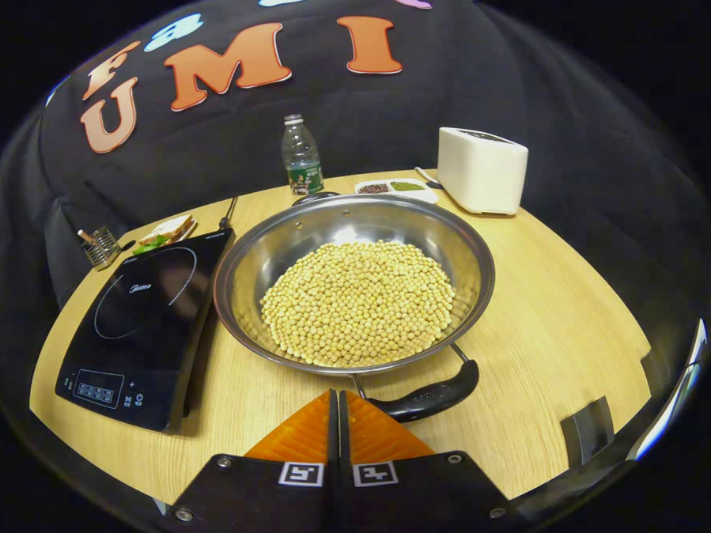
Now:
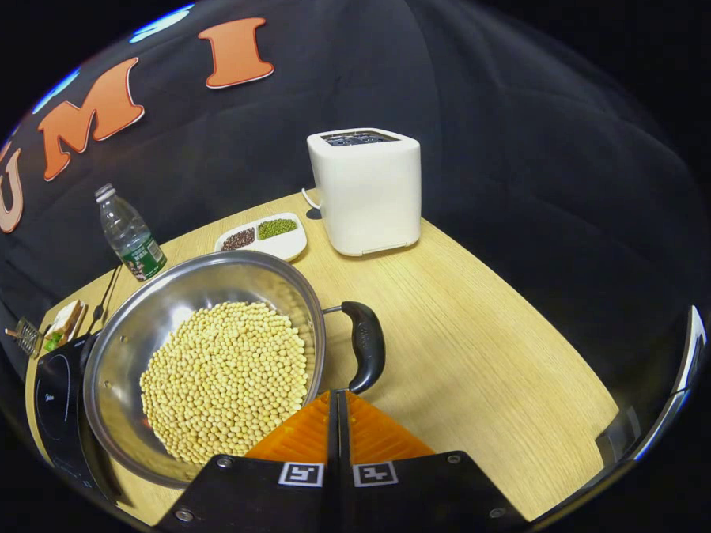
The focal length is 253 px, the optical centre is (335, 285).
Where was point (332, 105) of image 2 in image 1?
[445, 108]
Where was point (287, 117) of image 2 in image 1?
[409, 110]
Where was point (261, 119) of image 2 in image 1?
[390, 106]
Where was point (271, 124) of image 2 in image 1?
[397, 112]
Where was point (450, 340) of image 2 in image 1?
[539, 268]
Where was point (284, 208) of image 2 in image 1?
[407, 176]
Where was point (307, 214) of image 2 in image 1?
[427, 184]
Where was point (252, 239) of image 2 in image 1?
[387, 190]
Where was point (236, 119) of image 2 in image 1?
[369, 101]
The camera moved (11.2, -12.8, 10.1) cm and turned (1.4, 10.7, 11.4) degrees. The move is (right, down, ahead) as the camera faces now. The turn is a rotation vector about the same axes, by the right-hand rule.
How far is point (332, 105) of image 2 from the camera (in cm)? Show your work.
Same point in image 1: (445, 108)
Lens distortion: too large to triangulate
Estimated depth ≈ 47.5 cm
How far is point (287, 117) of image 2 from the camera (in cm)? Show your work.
Same point in image 1: (409, 110)
Lens distortion: too large to triangulate
Estimated depth ≈ 46.9 cm
